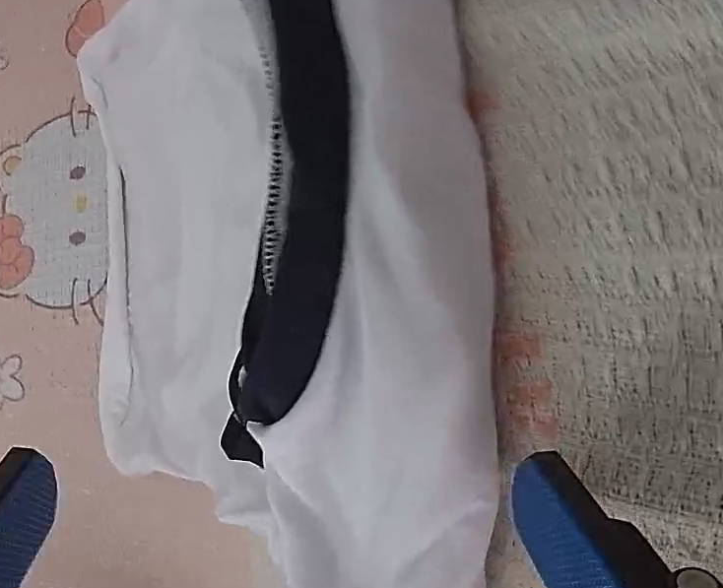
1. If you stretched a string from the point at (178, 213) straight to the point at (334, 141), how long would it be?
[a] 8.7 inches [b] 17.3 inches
[a]
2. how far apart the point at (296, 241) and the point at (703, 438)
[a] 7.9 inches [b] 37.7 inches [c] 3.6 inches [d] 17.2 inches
[c]
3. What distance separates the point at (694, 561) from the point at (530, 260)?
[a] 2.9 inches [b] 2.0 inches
[a]
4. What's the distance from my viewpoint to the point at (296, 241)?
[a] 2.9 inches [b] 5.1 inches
[b]
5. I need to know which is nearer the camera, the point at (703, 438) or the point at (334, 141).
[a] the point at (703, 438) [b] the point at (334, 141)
[a]
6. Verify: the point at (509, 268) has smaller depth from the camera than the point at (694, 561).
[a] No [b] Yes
[a]
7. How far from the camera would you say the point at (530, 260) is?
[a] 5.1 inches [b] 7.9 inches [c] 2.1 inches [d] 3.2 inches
[a]
